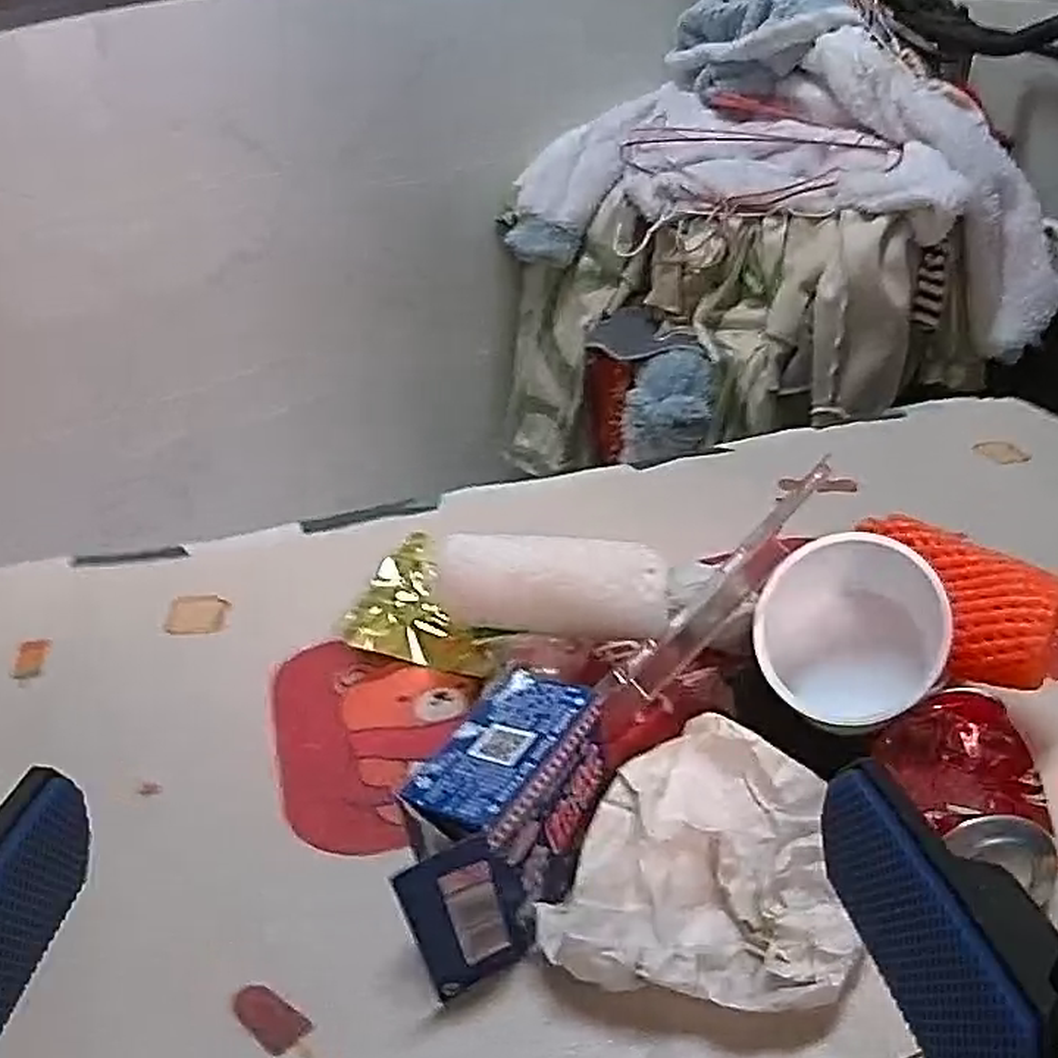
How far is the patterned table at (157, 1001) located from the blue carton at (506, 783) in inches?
6.7 inches

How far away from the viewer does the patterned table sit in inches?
12.3 inches

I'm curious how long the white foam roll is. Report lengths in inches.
4.8 inches

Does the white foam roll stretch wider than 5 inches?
no

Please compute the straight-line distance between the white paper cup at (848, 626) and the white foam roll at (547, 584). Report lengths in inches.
5.7 inches

